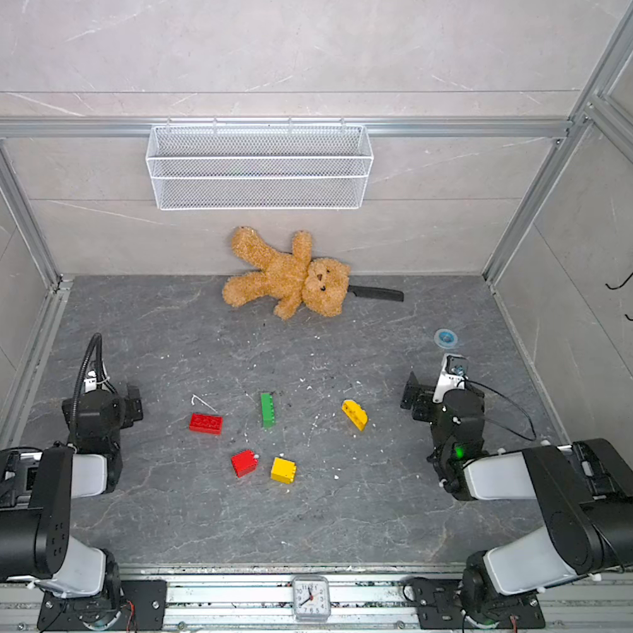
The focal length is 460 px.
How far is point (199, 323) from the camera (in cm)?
113.6
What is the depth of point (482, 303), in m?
1.187
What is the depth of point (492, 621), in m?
0.694
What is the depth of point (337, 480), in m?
0.889
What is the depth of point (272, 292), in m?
1.151
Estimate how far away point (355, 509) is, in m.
0.855
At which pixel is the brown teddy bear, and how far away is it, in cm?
(295, 278), 113.4 cm
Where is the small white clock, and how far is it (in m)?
(312, 596), 0.747 m
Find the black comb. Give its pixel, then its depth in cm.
(380, 293), 119.6 cm
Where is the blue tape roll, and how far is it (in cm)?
(445, 339), 110.3 cm
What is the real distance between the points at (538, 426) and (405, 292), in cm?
42.8
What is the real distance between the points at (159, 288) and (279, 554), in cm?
70.1
